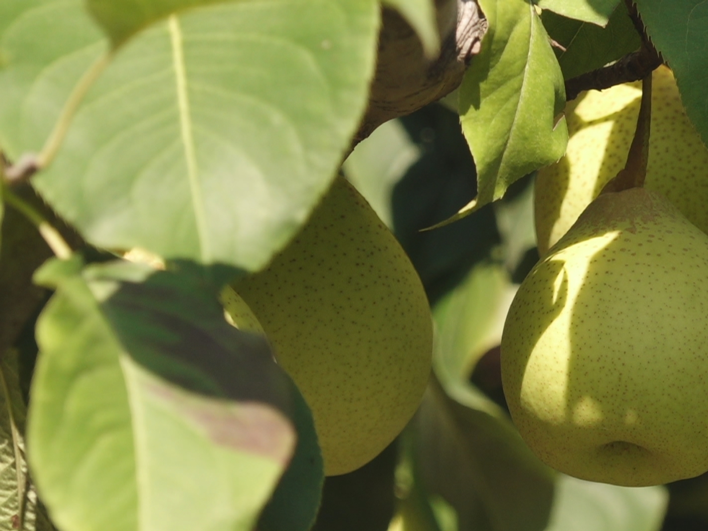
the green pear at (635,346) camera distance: 390 millimeters
